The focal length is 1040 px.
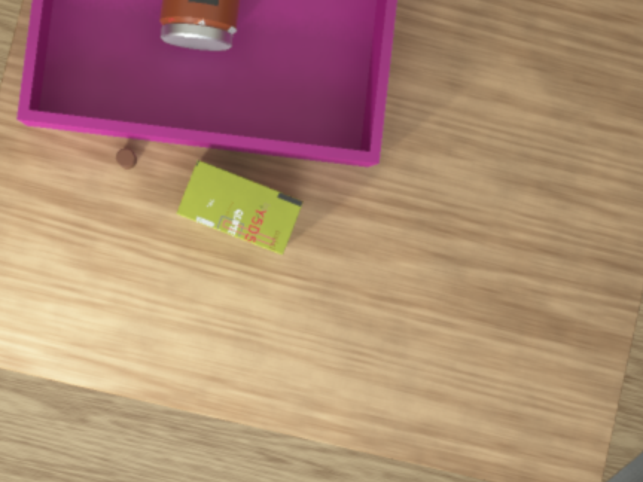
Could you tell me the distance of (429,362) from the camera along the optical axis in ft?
4.075

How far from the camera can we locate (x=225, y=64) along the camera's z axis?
1203 millimetres

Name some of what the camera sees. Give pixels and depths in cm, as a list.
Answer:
- box [240, 207]: 113.8 cm

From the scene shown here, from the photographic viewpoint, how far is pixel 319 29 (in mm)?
1216

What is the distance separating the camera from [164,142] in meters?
1.189

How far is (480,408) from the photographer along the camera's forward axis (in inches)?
49.24
